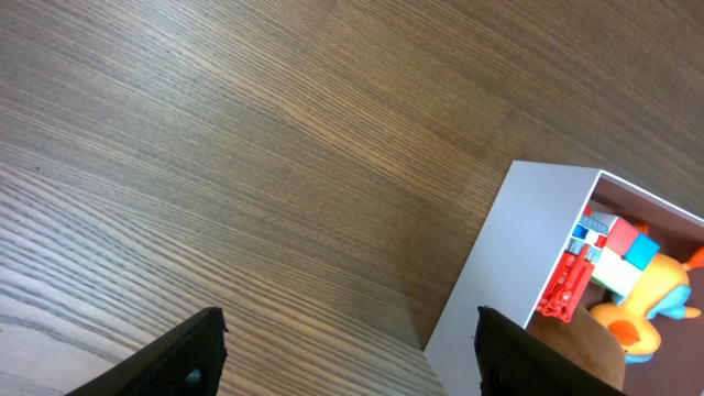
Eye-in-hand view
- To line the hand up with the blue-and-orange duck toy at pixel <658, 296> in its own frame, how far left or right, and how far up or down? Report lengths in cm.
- To center the blue-and-orange duck toy at pixel <658, 296> on the tool axis, the gripper moves 26 cm right and 13 cm down.
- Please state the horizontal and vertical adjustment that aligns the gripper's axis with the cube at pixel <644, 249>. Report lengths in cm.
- To center the cube at pixel <644, 249> on the tool axis, the gripper moves 23 cm right and 9 cm down.
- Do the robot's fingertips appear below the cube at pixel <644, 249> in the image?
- Yes.
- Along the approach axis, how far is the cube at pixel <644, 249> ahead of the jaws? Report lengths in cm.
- Along the tool axis, the cube at pixel <644, 249> sits beyond the tool tip by 16 cm.
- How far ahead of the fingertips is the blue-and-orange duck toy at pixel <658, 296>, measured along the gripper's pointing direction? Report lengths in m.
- The axial distance from the jaws to the blue-and-orange duck toy at pixel <658, 296> is 0.16 m.
